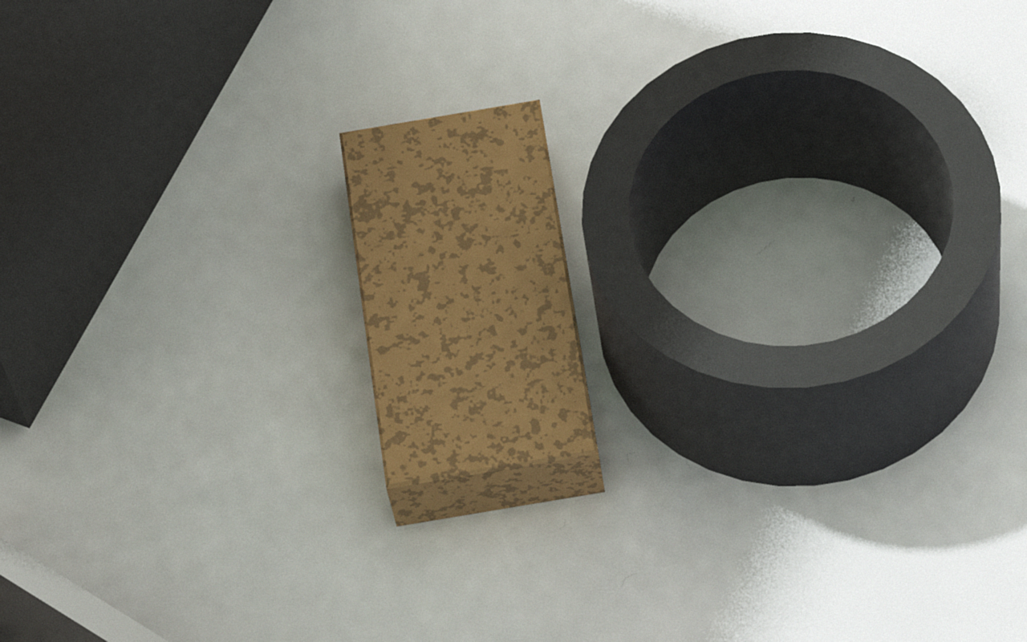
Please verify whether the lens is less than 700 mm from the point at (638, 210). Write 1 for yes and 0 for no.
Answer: 0
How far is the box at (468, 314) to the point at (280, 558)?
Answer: 74 mm
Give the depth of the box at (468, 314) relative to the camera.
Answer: 927 mm
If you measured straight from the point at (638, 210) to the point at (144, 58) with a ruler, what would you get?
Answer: 127 mm
